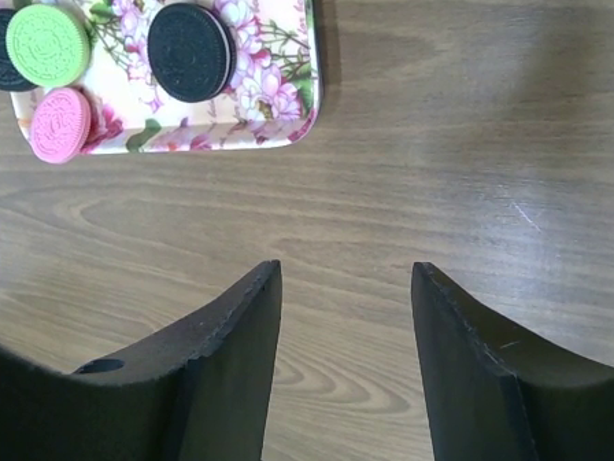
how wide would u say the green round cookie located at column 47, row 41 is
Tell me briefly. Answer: Maybe 1.8 in.
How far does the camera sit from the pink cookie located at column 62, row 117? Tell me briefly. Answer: Around 11.9 in.
